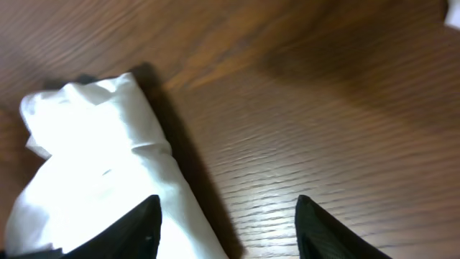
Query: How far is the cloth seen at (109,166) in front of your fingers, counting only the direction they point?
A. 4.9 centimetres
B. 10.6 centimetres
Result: B
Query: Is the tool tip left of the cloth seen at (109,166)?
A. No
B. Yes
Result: A
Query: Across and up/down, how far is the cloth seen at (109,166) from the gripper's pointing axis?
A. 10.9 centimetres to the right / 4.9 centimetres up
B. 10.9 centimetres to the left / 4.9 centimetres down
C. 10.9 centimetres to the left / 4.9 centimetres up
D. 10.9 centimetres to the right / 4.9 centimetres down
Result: B
